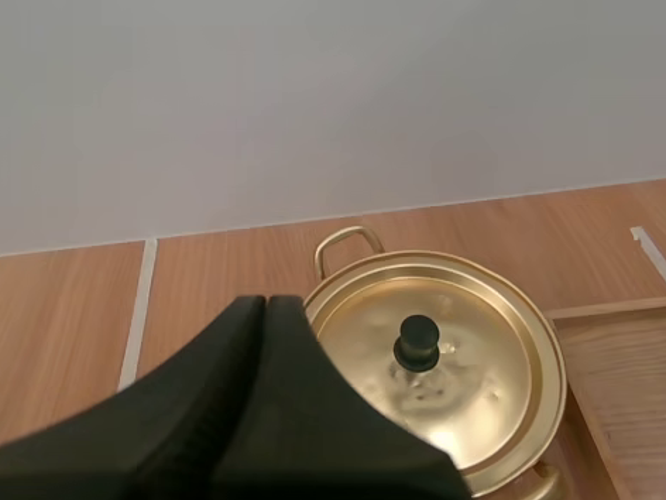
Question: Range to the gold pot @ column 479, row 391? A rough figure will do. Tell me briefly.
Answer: The depth is 32 cm.

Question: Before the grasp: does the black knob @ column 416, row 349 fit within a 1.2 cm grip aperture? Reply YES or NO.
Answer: NO

